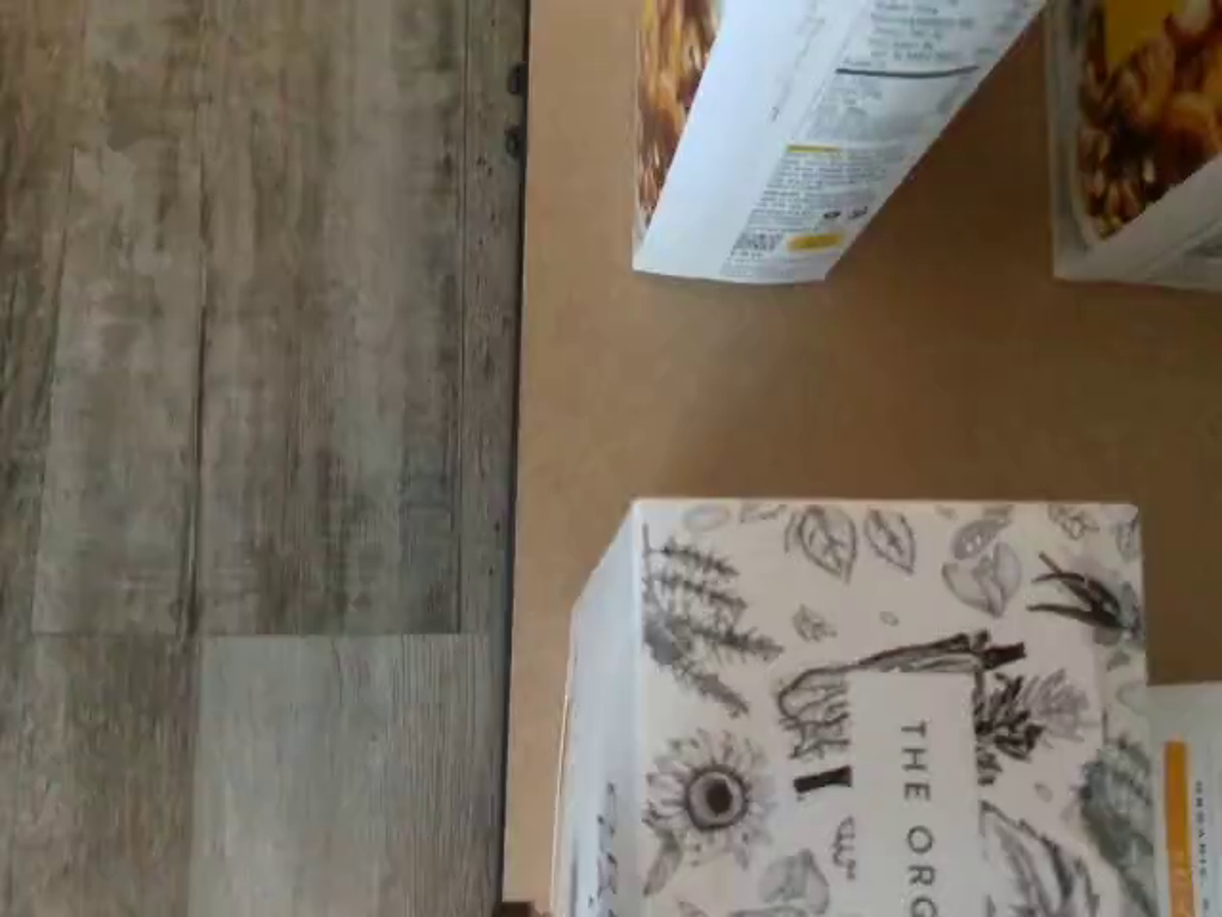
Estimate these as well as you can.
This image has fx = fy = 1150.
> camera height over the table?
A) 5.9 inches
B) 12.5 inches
B)
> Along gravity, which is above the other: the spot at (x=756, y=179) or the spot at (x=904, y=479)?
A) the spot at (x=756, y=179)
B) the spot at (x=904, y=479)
A)
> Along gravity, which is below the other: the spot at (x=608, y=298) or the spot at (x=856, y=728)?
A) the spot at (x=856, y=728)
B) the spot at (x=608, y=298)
B)
